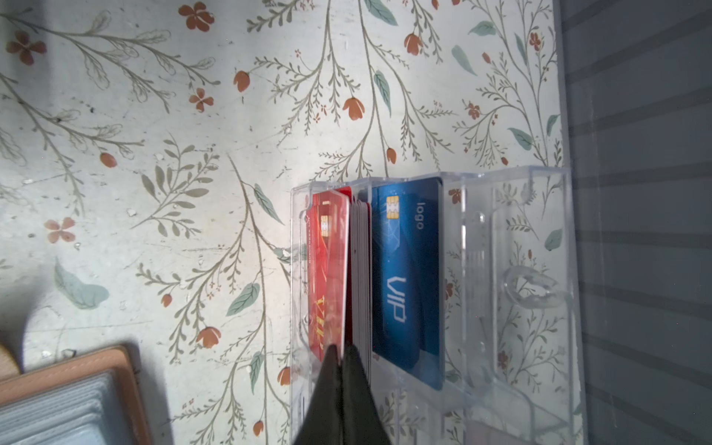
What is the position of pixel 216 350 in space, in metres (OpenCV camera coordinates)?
(-0.074, 0.073, 0.147)

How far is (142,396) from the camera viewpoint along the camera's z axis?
0.135 metres

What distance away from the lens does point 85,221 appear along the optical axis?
127mm

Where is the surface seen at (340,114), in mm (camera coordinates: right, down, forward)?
(-2, -67, 175)

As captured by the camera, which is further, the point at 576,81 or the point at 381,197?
the point at 576,81

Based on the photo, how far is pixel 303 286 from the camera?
16.1 centimetres

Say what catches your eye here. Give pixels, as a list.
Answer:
- red card (327,270)
- clear box (482,178)

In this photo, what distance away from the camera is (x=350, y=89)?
0.586 feet

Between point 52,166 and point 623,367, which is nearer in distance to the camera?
point 52,166

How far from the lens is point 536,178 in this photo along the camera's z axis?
244 mm

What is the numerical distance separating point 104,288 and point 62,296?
0.65 inches

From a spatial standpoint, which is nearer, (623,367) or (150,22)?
(150,22)

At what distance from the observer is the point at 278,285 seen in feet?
0.523

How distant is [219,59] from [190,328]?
14.9 cm

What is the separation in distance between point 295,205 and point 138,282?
93 mm

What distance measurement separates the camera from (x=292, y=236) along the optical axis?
162 millimetres

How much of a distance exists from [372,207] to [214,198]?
9.3cm

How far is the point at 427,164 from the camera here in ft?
0.657
